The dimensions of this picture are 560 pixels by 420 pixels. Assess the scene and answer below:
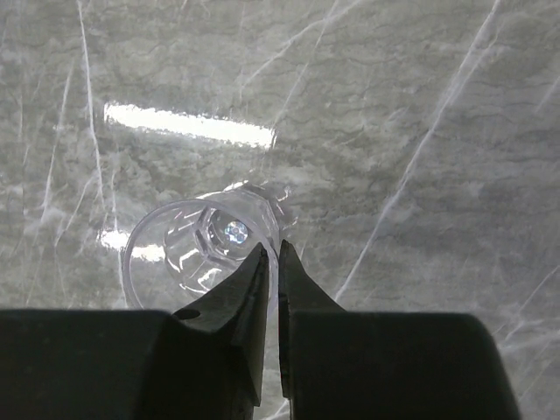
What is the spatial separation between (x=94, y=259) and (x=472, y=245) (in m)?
0.232

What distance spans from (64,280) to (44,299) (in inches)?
0.95

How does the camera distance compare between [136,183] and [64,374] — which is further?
[136,183]

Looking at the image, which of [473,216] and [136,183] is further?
[136,183]

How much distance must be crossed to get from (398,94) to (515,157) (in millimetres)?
68

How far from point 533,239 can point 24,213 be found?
310 millimetres

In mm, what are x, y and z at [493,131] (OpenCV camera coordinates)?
(106, -39, 175)

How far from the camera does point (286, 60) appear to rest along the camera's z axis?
18.2 centimetres

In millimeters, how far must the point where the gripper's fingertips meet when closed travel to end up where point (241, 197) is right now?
61

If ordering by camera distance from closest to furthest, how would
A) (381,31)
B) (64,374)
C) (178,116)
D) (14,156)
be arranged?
(64,374) < (381,31) < (178,116) < (14,156)

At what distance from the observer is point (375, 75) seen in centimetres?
17.7

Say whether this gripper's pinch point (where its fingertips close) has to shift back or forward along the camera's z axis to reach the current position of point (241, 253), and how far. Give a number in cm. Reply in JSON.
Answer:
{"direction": "forward", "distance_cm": 5.9}

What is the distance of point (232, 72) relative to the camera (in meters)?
0.188

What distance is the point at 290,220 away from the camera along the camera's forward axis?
200 millimetres

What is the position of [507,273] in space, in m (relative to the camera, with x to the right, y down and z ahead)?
(0.122, 0.036, 0.188)

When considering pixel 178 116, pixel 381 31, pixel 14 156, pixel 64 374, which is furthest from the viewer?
pixel 14 156

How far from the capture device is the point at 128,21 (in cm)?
19.0

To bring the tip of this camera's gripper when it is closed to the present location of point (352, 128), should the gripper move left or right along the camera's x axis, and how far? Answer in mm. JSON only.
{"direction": "right", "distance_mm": 40}

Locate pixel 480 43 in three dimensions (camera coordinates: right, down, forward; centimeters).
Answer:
(9.5, -8.1, 16.7)

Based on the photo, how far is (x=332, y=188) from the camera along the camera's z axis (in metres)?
0.193

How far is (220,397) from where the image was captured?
0.060 meters

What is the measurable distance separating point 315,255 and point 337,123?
0.248 feet

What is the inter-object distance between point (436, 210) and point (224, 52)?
0.144 m

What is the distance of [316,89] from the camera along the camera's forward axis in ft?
0.601

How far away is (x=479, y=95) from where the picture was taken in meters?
0.172

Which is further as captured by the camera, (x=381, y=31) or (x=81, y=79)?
(x=81, y=79)

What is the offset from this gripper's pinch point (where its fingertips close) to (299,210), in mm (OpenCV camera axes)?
(13, -17, 49)
